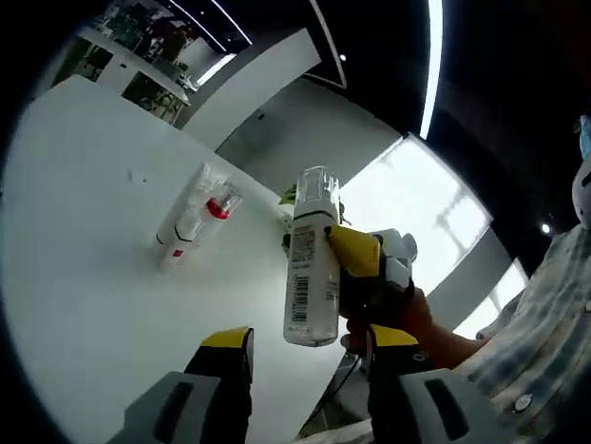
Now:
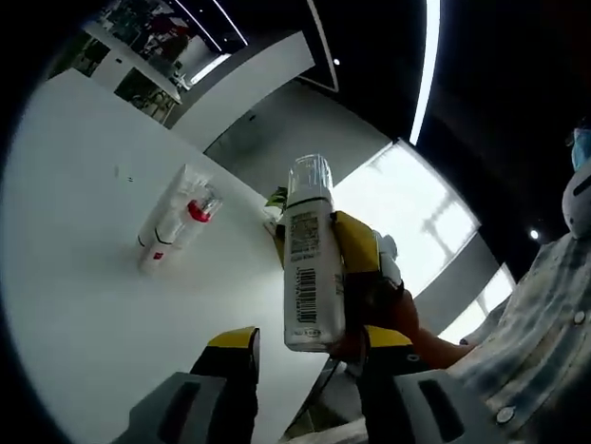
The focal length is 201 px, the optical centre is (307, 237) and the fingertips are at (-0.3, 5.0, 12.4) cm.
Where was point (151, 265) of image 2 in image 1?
[170, 263]
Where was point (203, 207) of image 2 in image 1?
[222, 205]
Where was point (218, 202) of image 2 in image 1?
[237, 199]
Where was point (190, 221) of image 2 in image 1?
[209, 218]
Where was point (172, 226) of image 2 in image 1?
[192, 224]
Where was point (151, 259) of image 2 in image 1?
[170, 256]
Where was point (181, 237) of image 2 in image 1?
[200, 234]
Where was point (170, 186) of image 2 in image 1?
[188, 186]
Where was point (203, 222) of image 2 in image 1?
[223, 219]
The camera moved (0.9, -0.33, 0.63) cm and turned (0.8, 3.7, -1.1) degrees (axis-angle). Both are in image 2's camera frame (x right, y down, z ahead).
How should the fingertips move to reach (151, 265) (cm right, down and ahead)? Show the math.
Same point in image 1: (170, 263)
Lens distortion: too large to triangulate
Depth by eye ~ 23.9 cm
Right of the camera ~ -24.0 cm
Down from the camera ~ 4.4 cm
Offset = (right, down, depth) - fingertips = (-24.0, 4.4, 23.9) - (-0.3, 5.0, 12.4) = (-23.7, -0.6, 11.5) cm
If I closed now, would that point be between the fingertips? no
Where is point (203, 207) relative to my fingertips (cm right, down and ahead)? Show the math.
Same point in image 1: (222, 205)
Lens distortion: too large to triangulate
Depth by eye ~ 28.1 cm
Right of the camera ~ -16.1 cm
Down from the camera ~ -4.6 cm
Offset = (right, down, depth) - fingertips = (-16.1, -4.6, 28.1) - (-0.3, 5.0, 12.4) = (-15.8, -9.6, 15.7) cm
If I closed now, would that point be between the fingertips? no
